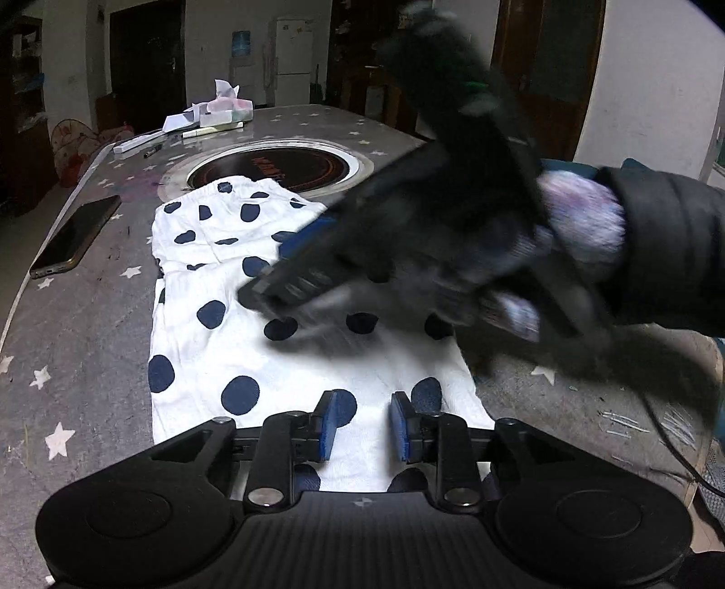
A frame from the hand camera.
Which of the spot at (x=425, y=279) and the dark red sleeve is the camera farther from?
Not in frame.
Point to a round inset burner.
(x=272, y=165)
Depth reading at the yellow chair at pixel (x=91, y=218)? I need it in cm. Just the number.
Yellow chair not visible.
Give the depth of the spot at (x=386, y=420) relative to the camera. I need it in cm. Just the number.
16.0
